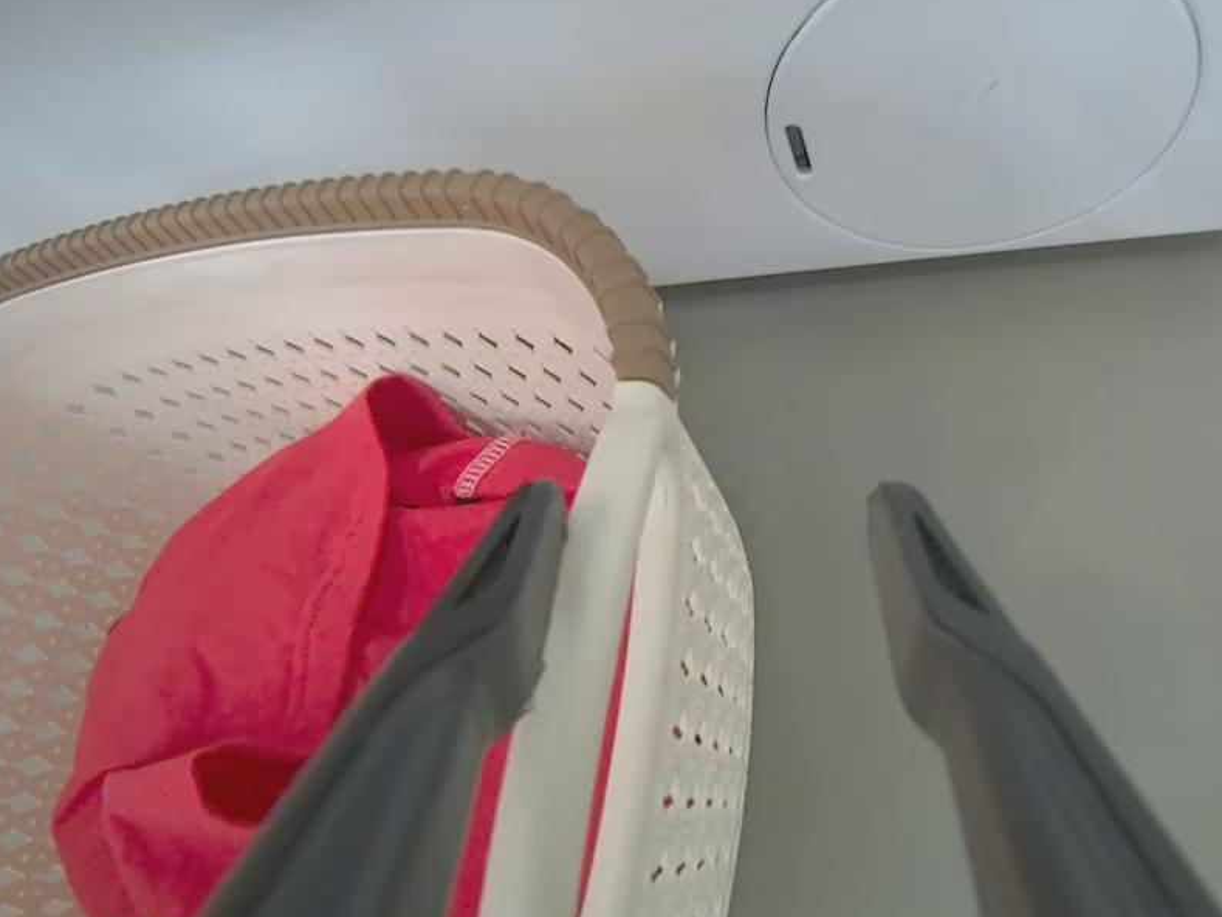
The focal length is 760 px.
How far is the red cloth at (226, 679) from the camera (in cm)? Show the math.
Physical span ≈ 15.1 cm
Endpoints: (64, 862), (457, 420)
Span in pixels = √((457 − 64)² + (862 − 420)²) = 591 px
Depth = focal length × physical span ÷ span in pixels = 760 × 15.1 ÷ 591 = 19.4 cm
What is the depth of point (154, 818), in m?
0.173
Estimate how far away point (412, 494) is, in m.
0.210
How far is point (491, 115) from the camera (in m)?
0.214
